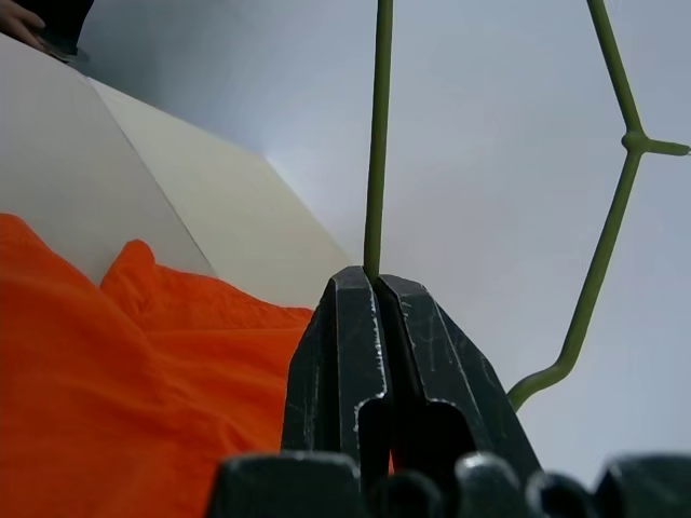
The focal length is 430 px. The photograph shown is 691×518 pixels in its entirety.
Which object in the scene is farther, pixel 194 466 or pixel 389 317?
pixel 194 466

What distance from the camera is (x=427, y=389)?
0.059 metres

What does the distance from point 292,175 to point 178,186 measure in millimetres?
341

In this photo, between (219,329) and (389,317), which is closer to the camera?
(389,317)

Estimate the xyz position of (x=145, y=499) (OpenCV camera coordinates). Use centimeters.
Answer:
(-9.0, 11.2, 19.6)

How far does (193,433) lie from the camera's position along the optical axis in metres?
0.233

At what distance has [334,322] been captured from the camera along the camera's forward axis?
0.070 meters

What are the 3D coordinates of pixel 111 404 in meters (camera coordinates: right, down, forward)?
(-0.118, 0.076, 0.218)

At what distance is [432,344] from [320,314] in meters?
0.021

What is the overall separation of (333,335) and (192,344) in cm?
24.4

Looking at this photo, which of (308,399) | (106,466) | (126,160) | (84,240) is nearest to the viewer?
(308,399)

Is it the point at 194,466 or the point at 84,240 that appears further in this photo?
the point at 84,240

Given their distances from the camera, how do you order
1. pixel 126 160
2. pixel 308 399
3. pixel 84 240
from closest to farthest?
1. pixel 308 399
2. pixel 84 240
3. pixel 126 160

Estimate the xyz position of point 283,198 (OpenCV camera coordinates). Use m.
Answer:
(-0.094, -0.099, 0.712)

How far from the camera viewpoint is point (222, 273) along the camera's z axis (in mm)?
415

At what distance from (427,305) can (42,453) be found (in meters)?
0.199

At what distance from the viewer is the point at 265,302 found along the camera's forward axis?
0.390 metres

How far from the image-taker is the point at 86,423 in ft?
0.673

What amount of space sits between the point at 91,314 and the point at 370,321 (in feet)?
0.730

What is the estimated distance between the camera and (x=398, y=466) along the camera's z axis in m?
0.065

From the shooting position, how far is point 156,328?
293 millimetres

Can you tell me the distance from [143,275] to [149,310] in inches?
1.02

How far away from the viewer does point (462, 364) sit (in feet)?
0.210
